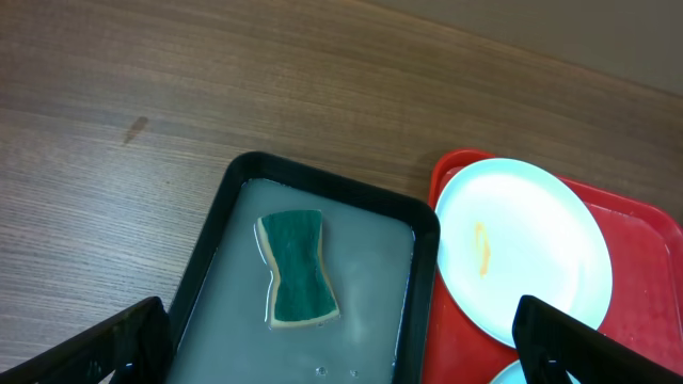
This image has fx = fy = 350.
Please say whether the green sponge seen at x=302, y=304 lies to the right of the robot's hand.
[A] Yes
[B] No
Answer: [B] No
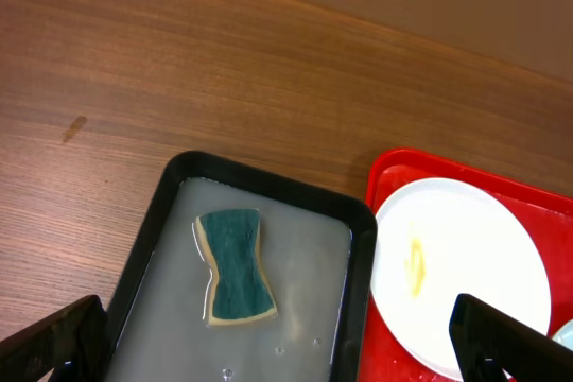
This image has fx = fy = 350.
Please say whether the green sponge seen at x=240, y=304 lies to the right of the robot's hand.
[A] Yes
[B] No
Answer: [B] No
